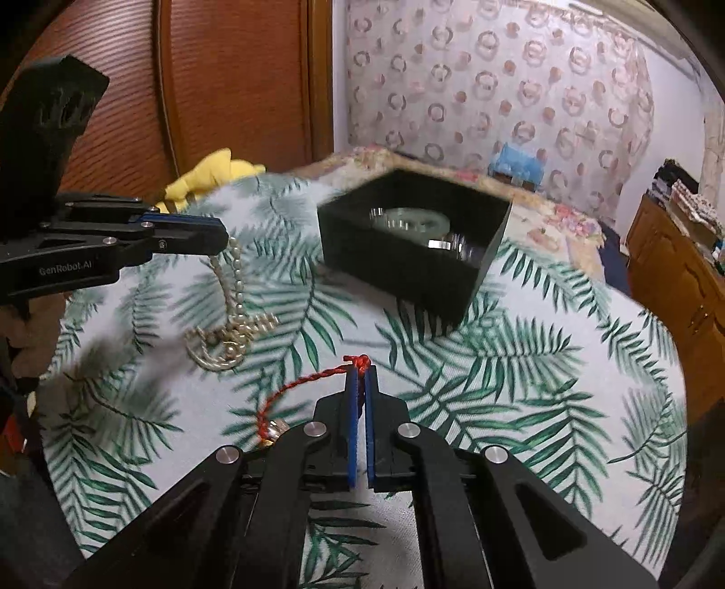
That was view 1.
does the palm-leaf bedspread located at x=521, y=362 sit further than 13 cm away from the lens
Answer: Yes
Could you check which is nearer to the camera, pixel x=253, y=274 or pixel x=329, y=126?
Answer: Pixel x=253, y=274
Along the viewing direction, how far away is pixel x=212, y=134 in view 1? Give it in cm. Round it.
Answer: About 78 cm
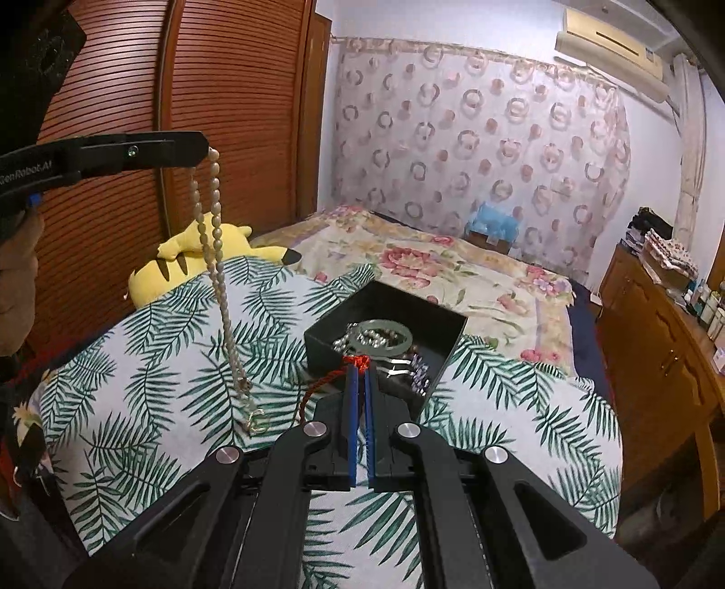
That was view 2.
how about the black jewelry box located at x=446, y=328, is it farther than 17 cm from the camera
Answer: Yes
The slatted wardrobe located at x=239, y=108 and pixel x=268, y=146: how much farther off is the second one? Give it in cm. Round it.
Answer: About 24 cm
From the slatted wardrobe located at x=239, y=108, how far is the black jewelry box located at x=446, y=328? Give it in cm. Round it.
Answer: About 113 cm
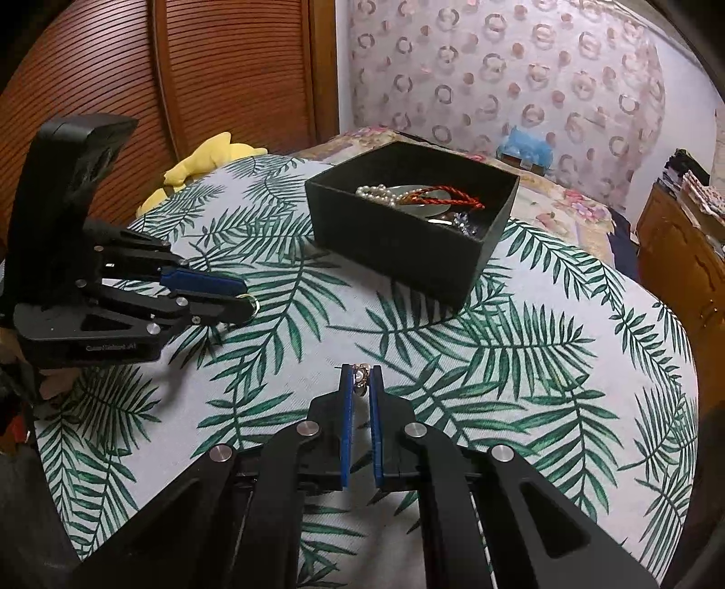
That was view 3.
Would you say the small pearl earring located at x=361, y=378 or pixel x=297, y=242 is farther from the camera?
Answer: Pixel x=297, y=242
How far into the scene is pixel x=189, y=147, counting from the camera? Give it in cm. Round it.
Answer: About 72 cm
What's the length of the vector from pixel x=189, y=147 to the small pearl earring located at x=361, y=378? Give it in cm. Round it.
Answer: About 103 cm
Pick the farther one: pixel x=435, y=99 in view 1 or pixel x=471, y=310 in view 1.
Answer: Pixel x=435, y=99 in view 1
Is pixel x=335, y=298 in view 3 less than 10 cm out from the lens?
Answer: No
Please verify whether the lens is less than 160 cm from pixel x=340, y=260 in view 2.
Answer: Yes
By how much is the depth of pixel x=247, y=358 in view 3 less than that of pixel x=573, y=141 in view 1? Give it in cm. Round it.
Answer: 104 cm
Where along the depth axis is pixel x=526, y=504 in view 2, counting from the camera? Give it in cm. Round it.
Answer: About 5 cm
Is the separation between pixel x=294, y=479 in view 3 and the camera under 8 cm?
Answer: Yes
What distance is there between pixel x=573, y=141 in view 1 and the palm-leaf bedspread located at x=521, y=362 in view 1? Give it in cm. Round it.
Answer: About 200 cm
